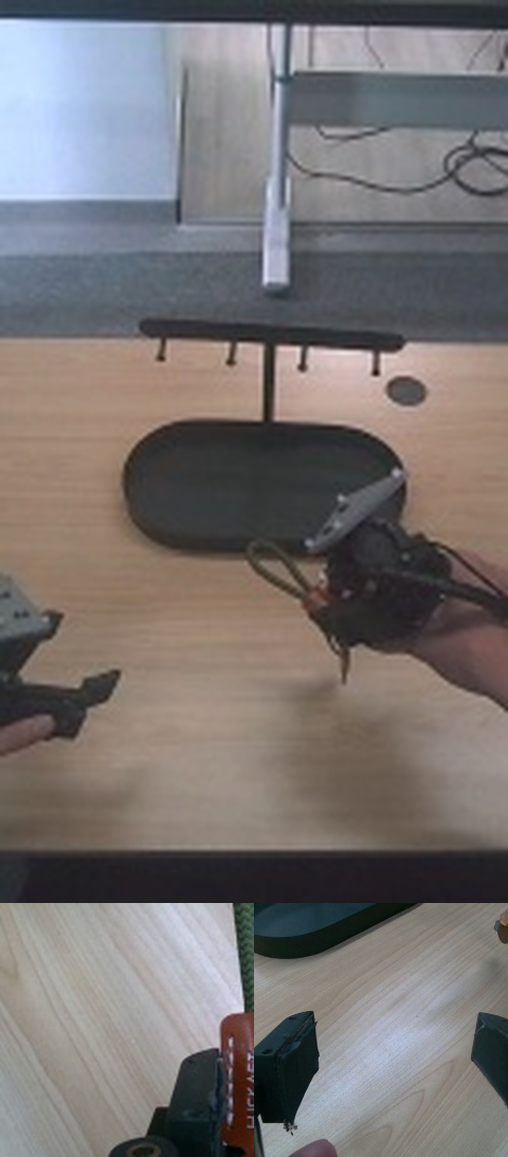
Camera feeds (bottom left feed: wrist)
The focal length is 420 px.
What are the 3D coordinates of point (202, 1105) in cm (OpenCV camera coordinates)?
(1.4, 1.4, 7.6)

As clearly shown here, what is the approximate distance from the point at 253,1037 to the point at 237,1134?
2.2 centimetres

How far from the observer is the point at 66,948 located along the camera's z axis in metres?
0.247

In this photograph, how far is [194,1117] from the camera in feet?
0.241

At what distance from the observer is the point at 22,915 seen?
0.845 ft

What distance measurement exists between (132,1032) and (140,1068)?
20 millimetres

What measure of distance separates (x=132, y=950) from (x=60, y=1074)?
76mm

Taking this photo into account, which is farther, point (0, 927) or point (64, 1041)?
point (0, 927)

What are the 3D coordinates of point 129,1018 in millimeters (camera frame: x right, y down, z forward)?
(2, -6, 229)

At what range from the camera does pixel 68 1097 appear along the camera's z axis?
22.4 cm

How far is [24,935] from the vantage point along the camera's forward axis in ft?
0.833

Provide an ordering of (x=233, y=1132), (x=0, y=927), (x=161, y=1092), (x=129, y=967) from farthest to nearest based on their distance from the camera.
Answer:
(x=0, y=927) > (x=129, y=967) > (x=161, y=1092) > (x=233, y=1132)

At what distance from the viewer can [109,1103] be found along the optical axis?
21.9 cm

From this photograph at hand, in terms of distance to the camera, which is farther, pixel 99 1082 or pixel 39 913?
pixel 39 913

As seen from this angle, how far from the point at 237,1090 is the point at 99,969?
16.1 cm

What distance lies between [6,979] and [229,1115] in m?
0.184

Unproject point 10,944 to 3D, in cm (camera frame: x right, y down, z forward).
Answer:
(-6.0, -4.5, 25.4)

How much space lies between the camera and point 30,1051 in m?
0.235

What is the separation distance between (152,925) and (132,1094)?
94 mm

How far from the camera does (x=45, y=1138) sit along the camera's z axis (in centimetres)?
22.1

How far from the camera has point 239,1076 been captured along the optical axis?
90mm

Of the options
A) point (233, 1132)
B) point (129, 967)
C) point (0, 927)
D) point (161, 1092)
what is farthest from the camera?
point (0, 927)

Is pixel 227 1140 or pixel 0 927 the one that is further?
pixel 0 927
